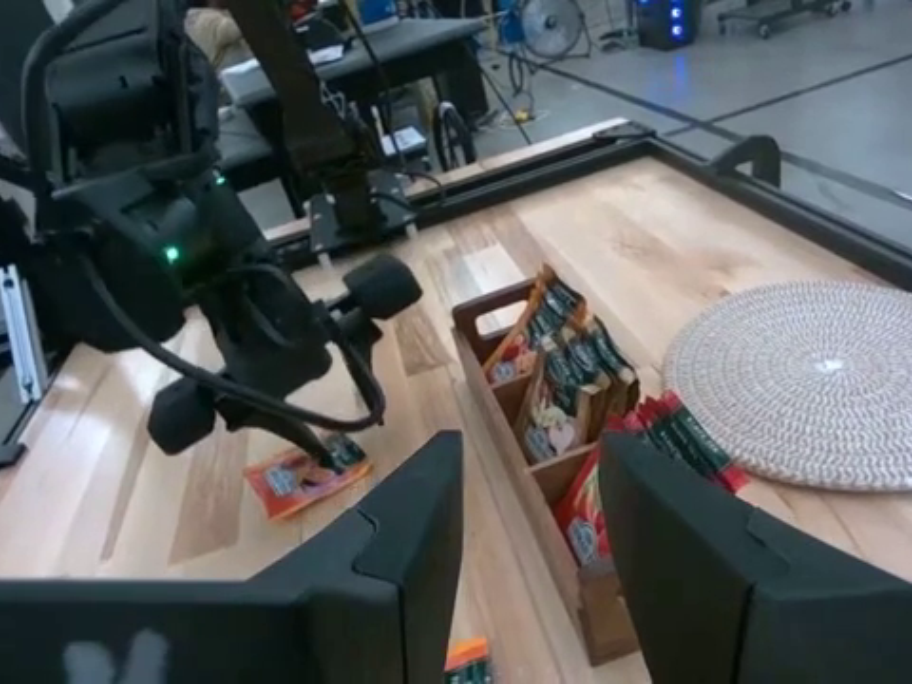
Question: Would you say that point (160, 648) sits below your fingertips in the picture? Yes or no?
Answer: Yes.

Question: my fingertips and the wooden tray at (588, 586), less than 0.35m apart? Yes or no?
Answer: Yes.

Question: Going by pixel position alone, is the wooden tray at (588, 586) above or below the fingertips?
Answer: Below.

